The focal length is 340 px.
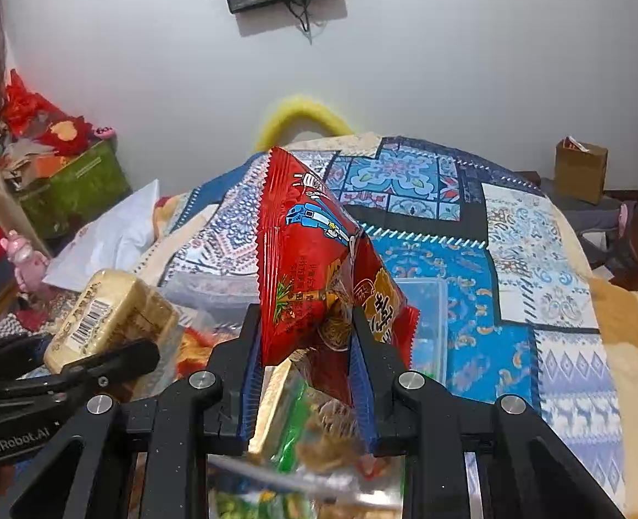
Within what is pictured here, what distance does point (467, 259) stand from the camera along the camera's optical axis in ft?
1.160

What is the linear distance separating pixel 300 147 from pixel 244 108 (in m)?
0.851

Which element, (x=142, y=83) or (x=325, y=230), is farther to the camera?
(x=142, y=83)

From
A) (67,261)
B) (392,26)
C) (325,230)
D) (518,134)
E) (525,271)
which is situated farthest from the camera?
(518,134)

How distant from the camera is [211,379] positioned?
7.7 centimetres

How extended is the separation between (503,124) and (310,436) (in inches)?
52.64

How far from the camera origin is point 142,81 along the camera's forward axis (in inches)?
48.31

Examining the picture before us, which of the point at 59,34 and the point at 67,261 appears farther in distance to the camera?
the point at 59,34

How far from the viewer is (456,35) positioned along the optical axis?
94.6cm

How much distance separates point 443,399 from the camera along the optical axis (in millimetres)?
72

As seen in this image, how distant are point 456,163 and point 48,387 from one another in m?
0.568

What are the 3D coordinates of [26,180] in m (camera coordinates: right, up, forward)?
(-1.306, 0.324, 1.068)

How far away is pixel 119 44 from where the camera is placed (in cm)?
110.8

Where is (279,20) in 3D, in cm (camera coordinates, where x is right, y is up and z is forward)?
(-13.4, 86.9, 101.7)

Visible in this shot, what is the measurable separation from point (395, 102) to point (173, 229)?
94.2 cm

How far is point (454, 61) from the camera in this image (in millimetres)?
1014

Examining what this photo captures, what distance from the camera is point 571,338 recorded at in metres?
0.245

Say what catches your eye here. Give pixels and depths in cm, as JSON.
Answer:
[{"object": "red snack bag", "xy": [312, 265], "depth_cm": 10.5}]
